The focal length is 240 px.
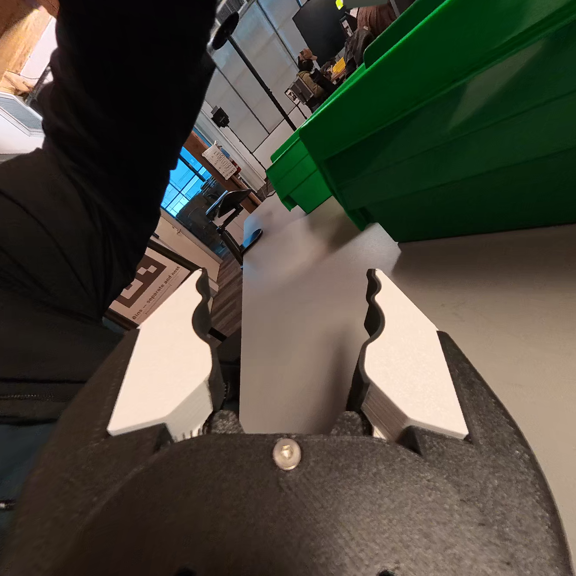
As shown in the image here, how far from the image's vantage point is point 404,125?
0.129 metres

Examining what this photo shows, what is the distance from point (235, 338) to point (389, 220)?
0.306m

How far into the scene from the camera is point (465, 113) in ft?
0.368

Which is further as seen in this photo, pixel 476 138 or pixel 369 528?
pixel 476 138

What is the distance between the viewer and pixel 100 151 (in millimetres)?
242

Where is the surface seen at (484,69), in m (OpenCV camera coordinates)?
(0.079, -0.088, 0.097)

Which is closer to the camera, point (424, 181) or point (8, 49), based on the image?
point (424, 181)

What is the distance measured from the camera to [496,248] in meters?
0.155

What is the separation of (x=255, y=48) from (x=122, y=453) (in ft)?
22.983

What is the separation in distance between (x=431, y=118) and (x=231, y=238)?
0.565 meters

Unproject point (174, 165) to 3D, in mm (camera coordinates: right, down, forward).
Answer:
(-145, -156, 308)

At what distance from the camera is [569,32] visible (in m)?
0.080

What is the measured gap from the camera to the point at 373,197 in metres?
0.179

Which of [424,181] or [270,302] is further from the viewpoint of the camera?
[270,302]

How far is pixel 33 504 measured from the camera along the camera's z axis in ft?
0.150

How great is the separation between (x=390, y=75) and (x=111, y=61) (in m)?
0.200

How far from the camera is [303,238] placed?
376 millimetres
